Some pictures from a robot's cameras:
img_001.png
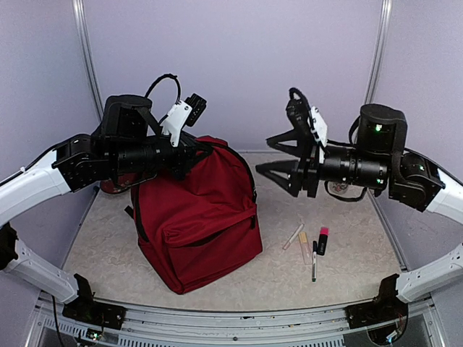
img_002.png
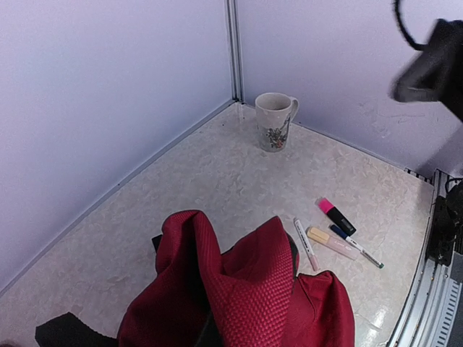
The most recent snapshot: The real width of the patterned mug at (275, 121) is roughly 9 centimetres.
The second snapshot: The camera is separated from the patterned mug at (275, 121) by 61 centimetres.
